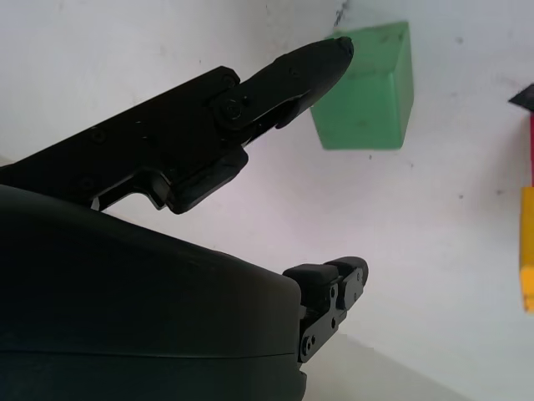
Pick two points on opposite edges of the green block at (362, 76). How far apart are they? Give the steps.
True size ≈ 6.6 cm
Opposite edges: (362, 27), (362, 149)
Apparent size = 149 - 27 = 122 px
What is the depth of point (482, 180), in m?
0.232
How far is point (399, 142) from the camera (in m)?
0.170
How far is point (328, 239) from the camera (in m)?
0.386
